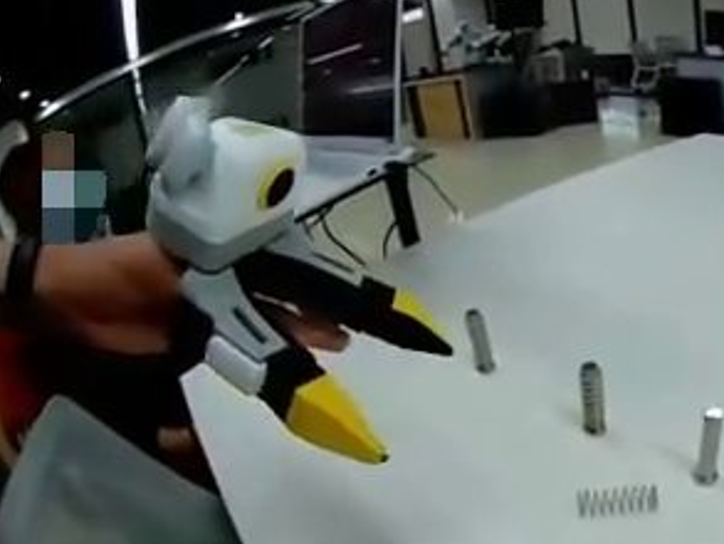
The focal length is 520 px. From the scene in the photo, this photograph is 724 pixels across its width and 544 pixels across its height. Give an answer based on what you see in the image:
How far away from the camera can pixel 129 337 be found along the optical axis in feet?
0.941

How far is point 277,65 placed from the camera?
599.3 cm

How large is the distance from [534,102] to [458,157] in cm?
98.7

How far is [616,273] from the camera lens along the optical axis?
531 mm

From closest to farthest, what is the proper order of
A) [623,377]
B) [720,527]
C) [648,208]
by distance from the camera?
[720,527] → [623,377] → [648,208]

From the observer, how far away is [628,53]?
4898 mm

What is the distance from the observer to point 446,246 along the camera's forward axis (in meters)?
0.739

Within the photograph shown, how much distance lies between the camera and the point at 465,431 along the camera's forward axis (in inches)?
15.00

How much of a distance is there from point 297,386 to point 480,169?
13.462ft

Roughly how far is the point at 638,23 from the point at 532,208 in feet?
17.876

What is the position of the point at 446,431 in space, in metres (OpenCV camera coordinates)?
(0.064, 0.124, 0.389)

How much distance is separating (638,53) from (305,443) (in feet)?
19.198

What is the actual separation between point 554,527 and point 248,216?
0.251m

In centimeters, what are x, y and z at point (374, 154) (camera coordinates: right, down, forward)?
(1.0, -15.9, 70.2)

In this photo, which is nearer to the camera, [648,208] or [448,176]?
[648,208]

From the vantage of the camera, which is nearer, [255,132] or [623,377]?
[255,132]

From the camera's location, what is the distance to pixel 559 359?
0.424m

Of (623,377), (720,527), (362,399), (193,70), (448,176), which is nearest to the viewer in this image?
(720,527)

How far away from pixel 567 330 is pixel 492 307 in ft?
0.316

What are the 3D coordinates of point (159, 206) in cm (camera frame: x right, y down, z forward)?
(-10.5, -3.7, 25.3)

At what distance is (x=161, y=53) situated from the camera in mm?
5697

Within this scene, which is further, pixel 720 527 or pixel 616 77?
pixel 616 77

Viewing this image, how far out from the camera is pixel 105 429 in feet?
1.220
